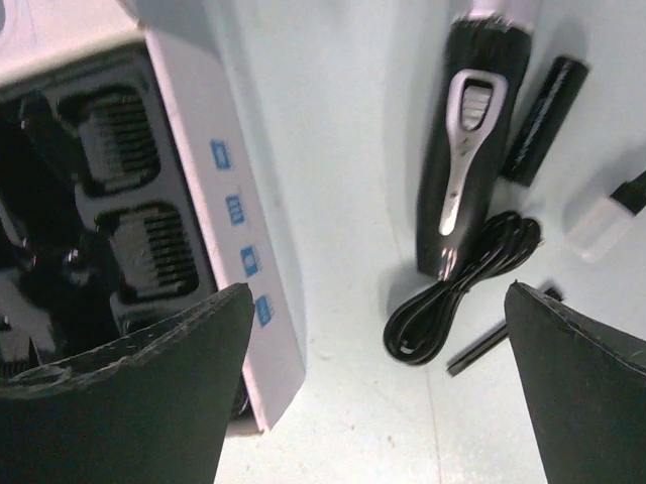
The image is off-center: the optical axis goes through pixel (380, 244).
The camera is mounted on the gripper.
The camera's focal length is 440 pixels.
> Vector, fingertips to the silver-and-black clipper, camera axes x right, y down, z forward, millimeters.
(49, -103, 43)
